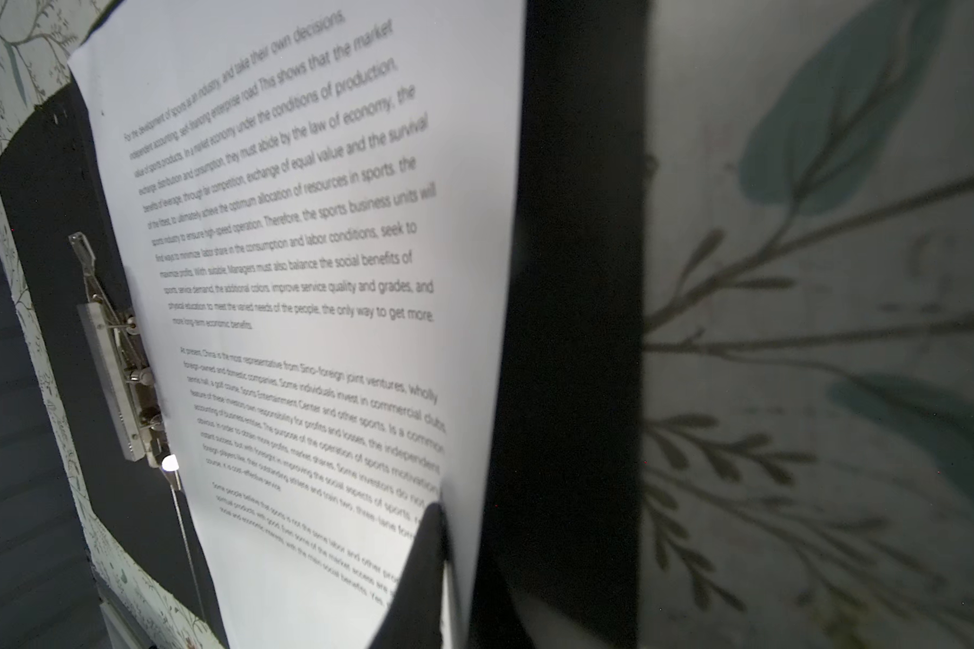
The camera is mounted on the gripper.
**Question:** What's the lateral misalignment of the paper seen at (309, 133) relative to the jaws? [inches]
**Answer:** 1.4 inches to the left.

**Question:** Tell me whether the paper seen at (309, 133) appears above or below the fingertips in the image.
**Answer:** Above.

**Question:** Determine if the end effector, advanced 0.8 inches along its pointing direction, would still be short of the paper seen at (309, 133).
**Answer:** Yes.

